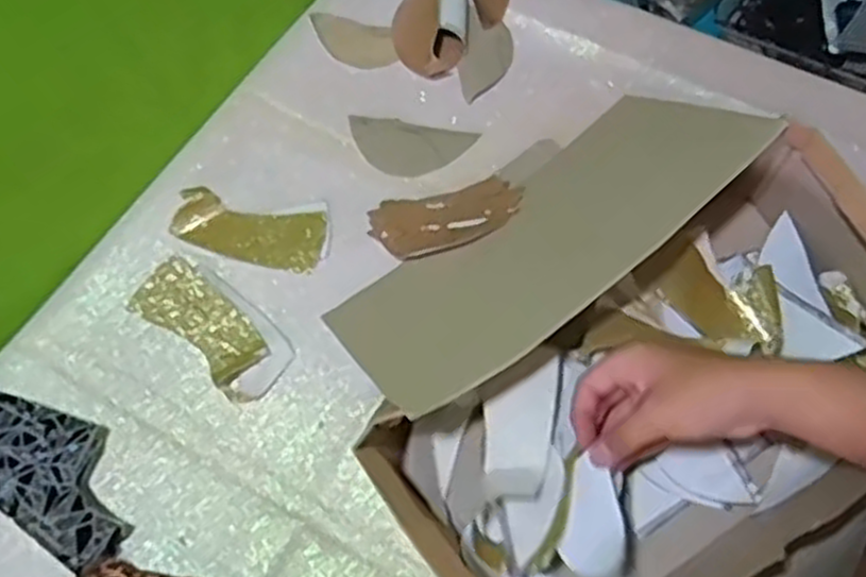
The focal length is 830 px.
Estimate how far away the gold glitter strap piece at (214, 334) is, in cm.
61.9
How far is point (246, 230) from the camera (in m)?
0.648
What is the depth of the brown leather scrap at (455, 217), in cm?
64.9
